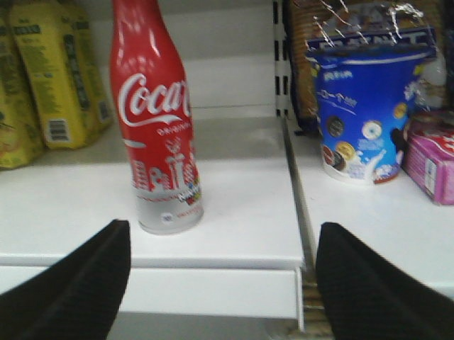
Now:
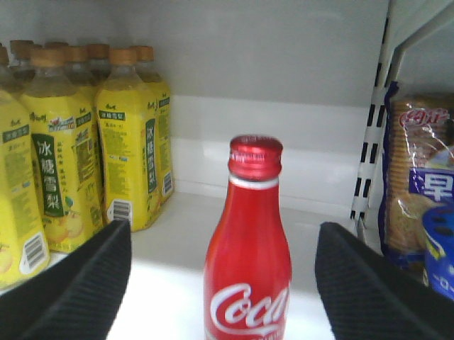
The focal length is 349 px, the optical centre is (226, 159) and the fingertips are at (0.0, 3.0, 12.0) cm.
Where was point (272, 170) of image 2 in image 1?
out of view
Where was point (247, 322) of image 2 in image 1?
[149, 109]
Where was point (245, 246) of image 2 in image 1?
[134, 43]
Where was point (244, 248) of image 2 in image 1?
[133, 45]
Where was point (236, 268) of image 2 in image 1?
[130, 61]
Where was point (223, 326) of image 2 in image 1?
[132, 121]
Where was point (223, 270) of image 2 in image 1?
[120, 69]
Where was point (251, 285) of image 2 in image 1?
[145, 75]
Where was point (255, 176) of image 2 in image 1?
out of view
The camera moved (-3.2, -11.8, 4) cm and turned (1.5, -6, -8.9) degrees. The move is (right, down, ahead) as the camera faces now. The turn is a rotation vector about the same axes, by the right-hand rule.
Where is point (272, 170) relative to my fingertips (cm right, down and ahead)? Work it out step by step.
In image 1: out of view, so can't triangulate
Depth ≈ 17.6 cm
Right of the camera = (x − centre x) × depth / focal length = (272 − 226) × 17.6 / 349 = 2.3 cm
Down from the camera = (y − centre y) × depth / focal length = (170 − 159) × 17.6 / 349 = 0.6 cm
From the fingertips = (right, down, depth) − fingertips = (2.3, 0.6, 17.6) − (0.0, 3.0, 12.0) = (2.3, -2.4, 5.6) cm
Between the fingers? no
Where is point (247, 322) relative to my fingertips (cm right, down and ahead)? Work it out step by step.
In image 1: (149, 109)
Lens distortion: small
With the camera's turn undone = (149, 109) rotated by (-1.5, 6, 8.9) degrees = (194, 111)
Disparity in y = 111 − 322 = -211 px
Pixels from centre = 111 − 159 = -48 px
Depth = (focal length × move down − pixels from centre × move ahead) / disparity = (349 × (-11.8) − (-48) × 4) / (-211) = (-4118.2 − (-192)) / (-211) = -3926.2 / (-211) = 18.6 cm
Right of the camera = (x − centre x) × depth / focal length = (247 − 226) × 18.6 / 349 = 1.1 cm
Down from the camera = (y − centre y) × depth / focal length = (322 − 159) × 18.6 / 349 = 8.7 cm
From the fingertips = (right, down, depth) − fingertips = (1.1, 8.7, 18.6) − (0.0, 3.0, 12.0) = (1.1, 5.7, 6.6) cm
Between the fingers? no
